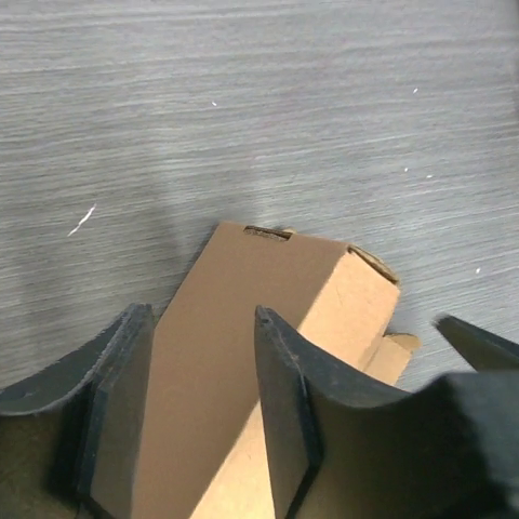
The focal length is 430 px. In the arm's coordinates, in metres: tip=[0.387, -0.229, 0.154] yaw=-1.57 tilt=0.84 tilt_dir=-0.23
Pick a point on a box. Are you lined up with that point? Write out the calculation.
Box: pixel (202, 469)
Spot straight below the gripper: (153, 277)
Gap right in the image ≈ 0.000 m
Gap up in the image ≈ -0.058 m
Image right, in the arm's axes = (cos(yaw), sin(yaw)) = (cos(-1.57), sin(-1.57)) = (0.001, -1.000)
Image up, in the arm's axes = (-sin(yaw), cos(yaw)) = (1.000, 0.001)
Move = gap right × image right + gap up × image up = 0.000 × (0.001, -1.000) + (-0.058) × (1.000, 0.001) = (-0.058, 0.000) m
New position = tip + move = (0.387, -0.229) + (-0.058, 0.000) = (0.329, -0.229) m
Length of the move = √((-0.058)² + 0.000²) = 0.058 m
Lined up (within 0.02 m)? 0.058 ≥ 0.02, so no
